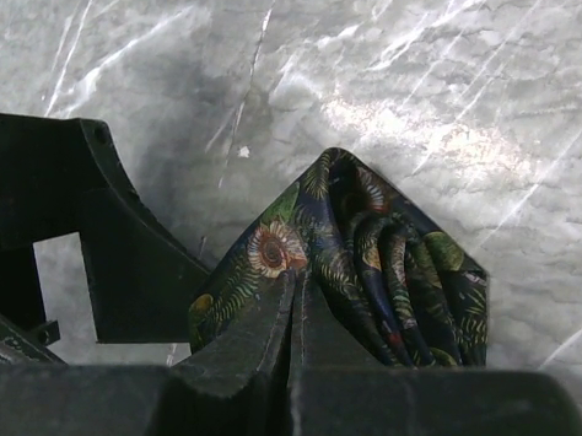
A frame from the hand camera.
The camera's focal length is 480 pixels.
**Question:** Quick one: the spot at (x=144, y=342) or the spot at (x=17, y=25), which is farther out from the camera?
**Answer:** the spot at (x=17, y=25)

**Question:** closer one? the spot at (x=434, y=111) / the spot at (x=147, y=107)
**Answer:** the spot at (x=434, y=111)

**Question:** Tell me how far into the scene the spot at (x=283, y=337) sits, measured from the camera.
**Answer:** approximately 3.7in

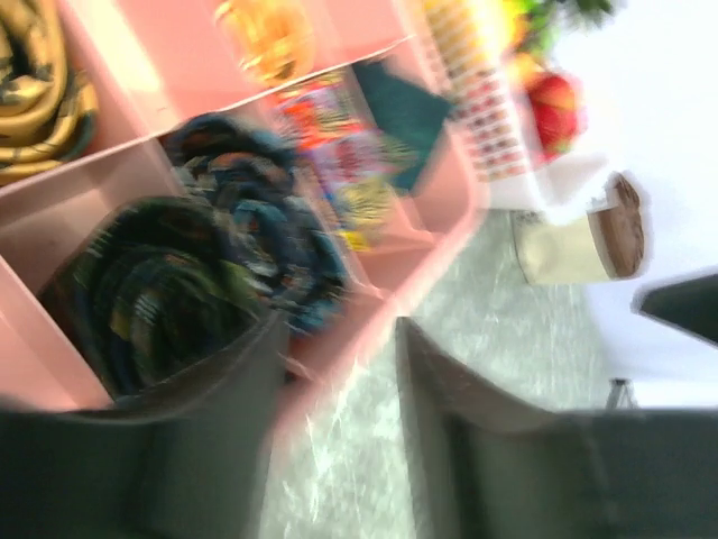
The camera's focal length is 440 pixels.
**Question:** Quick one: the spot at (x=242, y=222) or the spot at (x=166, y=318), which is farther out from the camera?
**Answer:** the spot at (x=242, y=222)

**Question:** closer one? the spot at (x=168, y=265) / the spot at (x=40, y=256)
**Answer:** the spot at (x=168, y=265)

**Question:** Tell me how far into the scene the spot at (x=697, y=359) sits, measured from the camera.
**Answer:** approximately 25.9in

